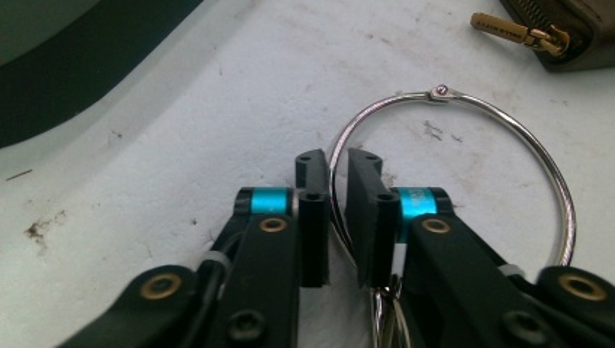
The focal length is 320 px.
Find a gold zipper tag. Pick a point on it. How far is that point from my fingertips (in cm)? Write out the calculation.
Where the fingertips would meet: pixel (334, 194), depth ≈ 11.4 cm
Gold zipper tag: pixel (551, 41), depth ≈ 12.6 cm
Forward = object depth − fingertip depth = 12.6 − 11.4 = 1.2 cm
Right of the fingertips ≈ 8.9 cm
Down from the fingertips ≈ -6.1 cm
Total distance = √(forward² + right² + down²) = √(1.2² + 8.9² + (-6.1)²) = 10.9 cm
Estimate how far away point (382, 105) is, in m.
0.13
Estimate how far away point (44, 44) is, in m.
0.10
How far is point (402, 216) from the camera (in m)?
0.08
